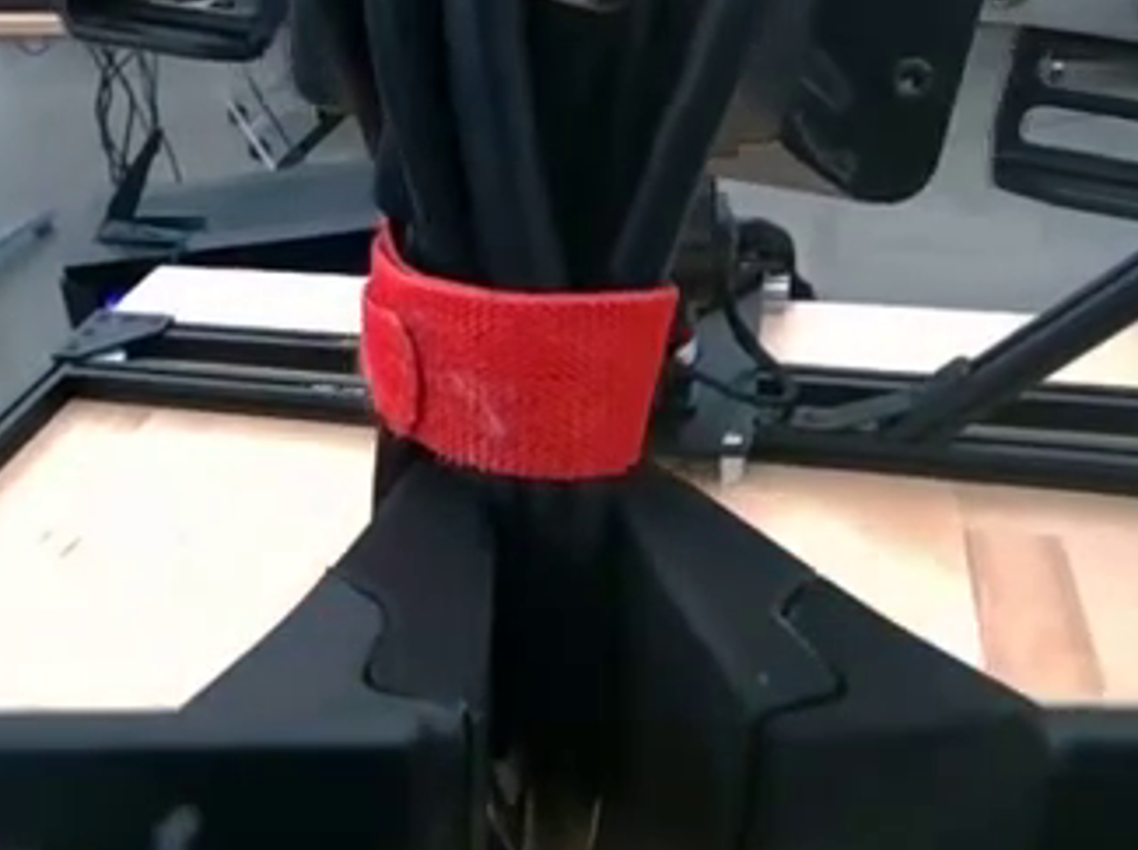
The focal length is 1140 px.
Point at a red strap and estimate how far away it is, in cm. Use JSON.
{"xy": [516, 344], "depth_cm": 8.7}
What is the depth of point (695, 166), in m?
0.09
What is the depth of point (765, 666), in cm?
6.3
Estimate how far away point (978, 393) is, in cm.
55.9
